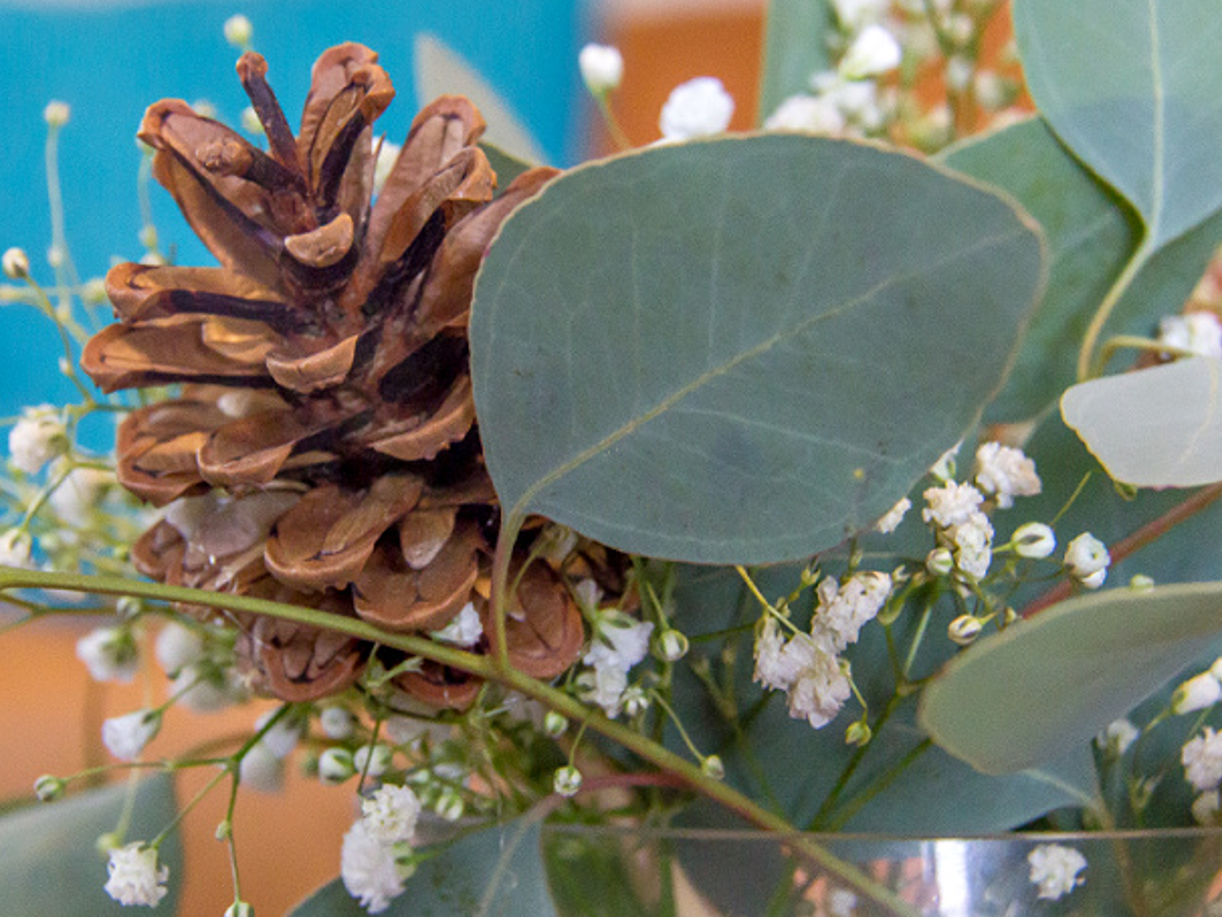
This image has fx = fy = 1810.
The eucalyptus leaf at x=742, y=340 is roughly 4 cm across.
